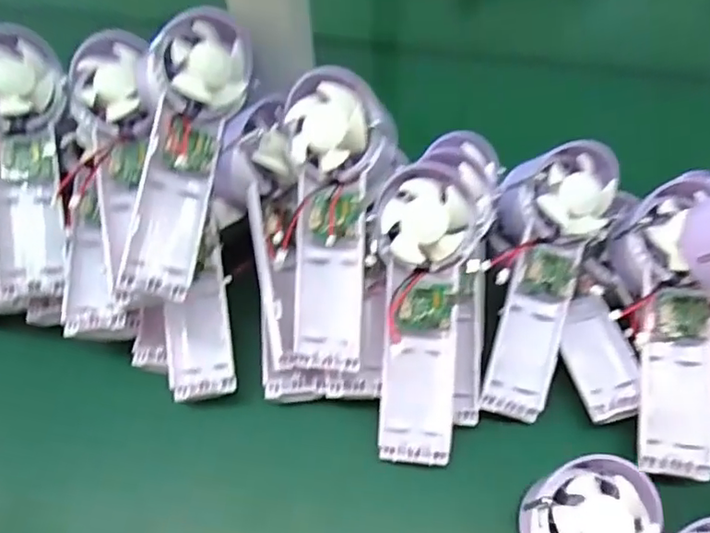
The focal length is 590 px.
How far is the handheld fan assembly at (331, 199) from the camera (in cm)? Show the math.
Edges: (339, 67), (339, 372)
True span ≈ 18.6 cm
Span in pixels = 372 − 67 = 305 px
Distance = focal length × true span ÷ span in pixels = 590 × 18.6 ÷ 305 = 36.0 cm
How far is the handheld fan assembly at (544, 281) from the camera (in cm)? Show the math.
Edges: (575, 140), (509, 418)
True span ≈ 18.7 cm
Span in pixels = √((575 − 509)² + (418 − 140)²) = 286 px
Distance = focal length × true span ÷ span in pixels = 590 × 18.7 ÷ 286 = 38.6 cm
